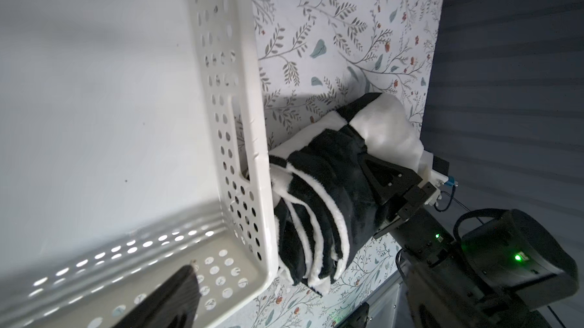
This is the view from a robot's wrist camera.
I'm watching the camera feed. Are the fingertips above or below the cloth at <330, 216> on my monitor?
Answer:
below
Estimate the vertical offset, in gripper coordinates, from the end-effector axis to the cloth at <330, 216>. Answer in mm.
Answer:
78 mm down
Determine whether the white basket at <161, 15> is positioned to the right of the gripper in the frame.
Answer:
no
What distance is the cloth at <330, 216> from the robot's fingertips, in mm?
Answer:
147 mm
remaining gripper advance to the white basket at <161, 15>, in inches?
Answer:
5.6 in
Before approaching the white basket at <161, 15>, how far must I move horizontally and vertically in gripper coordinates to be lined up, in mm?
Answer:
112 mm to the left / 101 mm up
